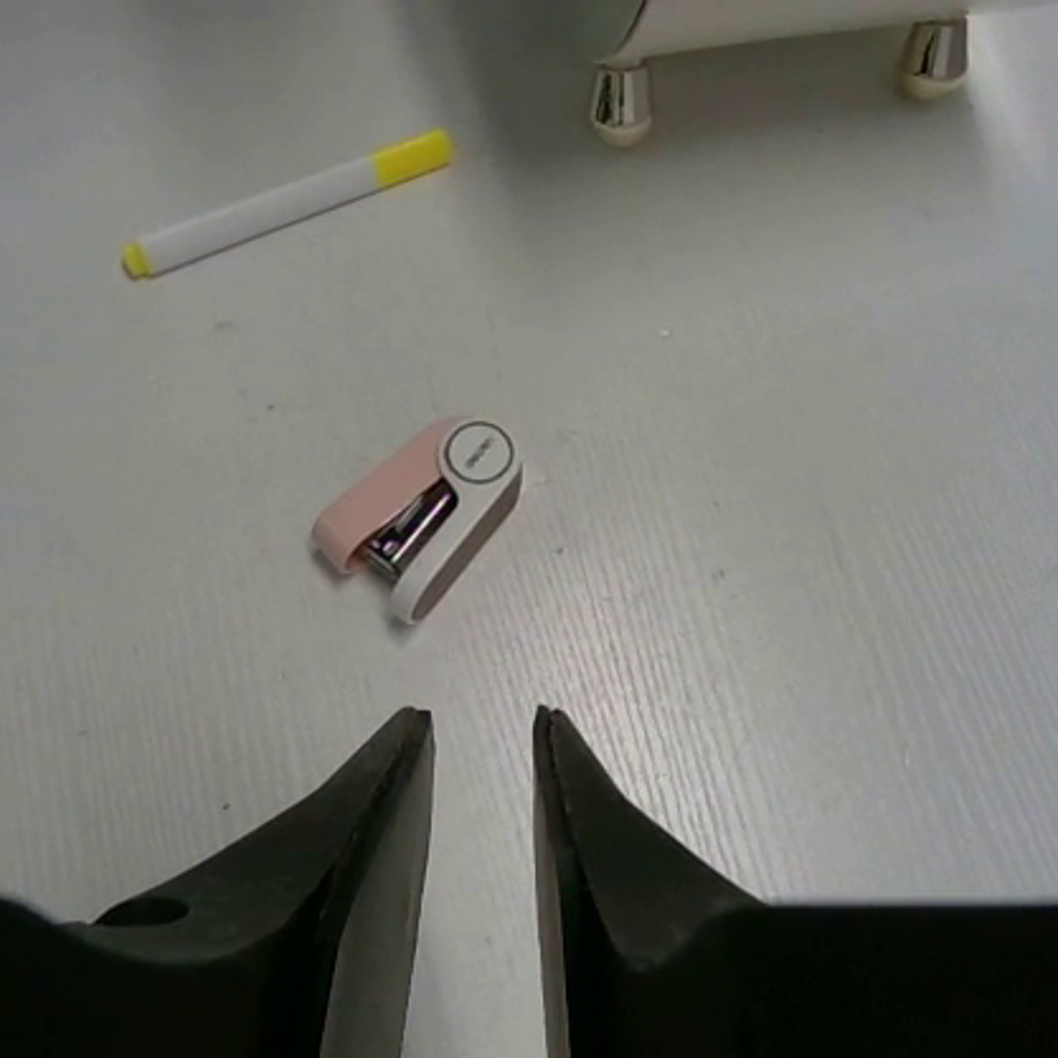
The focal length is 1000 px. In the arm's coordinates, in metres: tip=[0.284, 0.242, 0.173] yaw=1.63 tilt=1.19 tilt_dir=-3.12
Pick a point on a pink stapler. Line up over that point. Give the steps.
Pink stapler: pixel (435, 501)
Going straight down, the gripper lands at: (459, 836)
Offset right in the picture ≈ -0.010 m
Offset up in the picture ≈ 0.099 m
Picture right, in the arm's axes = (cos(yaw), sin(yaw)) = (cos(1.63), sin(1.63)) = (-0.059, 0.998)
Picture up, in the arm's axes = (-sin(yaw), cos(yaw)) = (-0.998, -0.059)
Move = offset right × picture right + offset up × picture up = -0.010 × (-0.059, 0.998) + 0.099 × (-0.998, -0.059) = (-0.098, -0.016) m
Target = tip + move = (0.284, 0.242) + (-0.098, -0.016) = (0.186, 0.226) m
Distance to move = √((-0.098)² + (-0.016)²) = 0.099 m
Lined up to begin with (within 0.02 m)? 0.099 ≥ 0.02, so no
